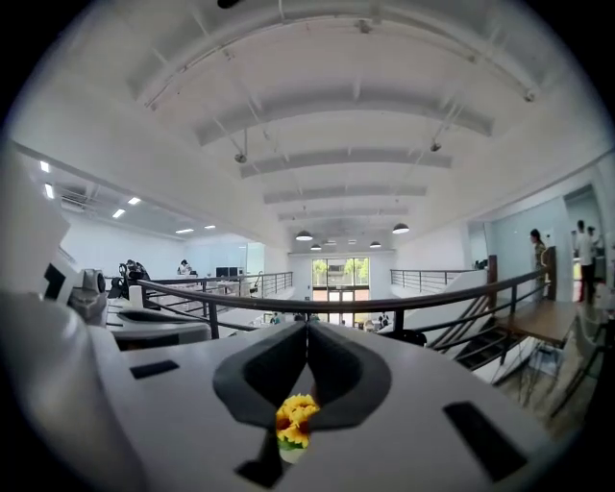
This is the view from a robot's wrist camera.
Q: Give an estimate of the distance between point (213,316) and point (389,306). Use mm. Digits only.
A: 1270
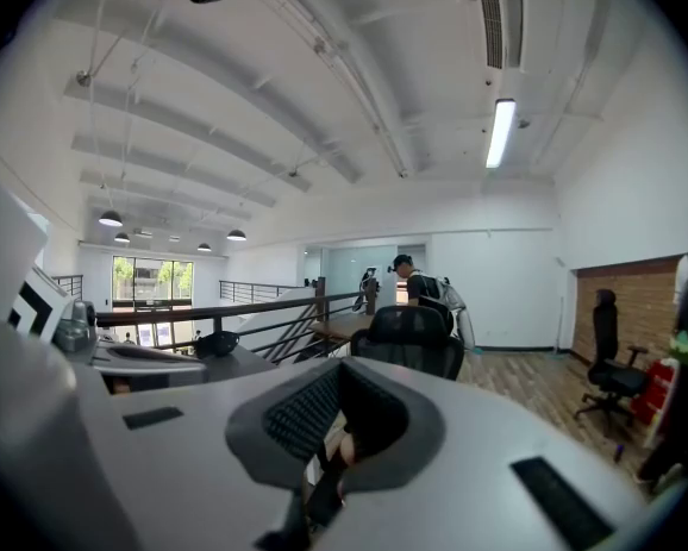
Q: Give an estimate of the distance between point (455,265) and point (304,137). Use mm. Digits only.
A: 3406
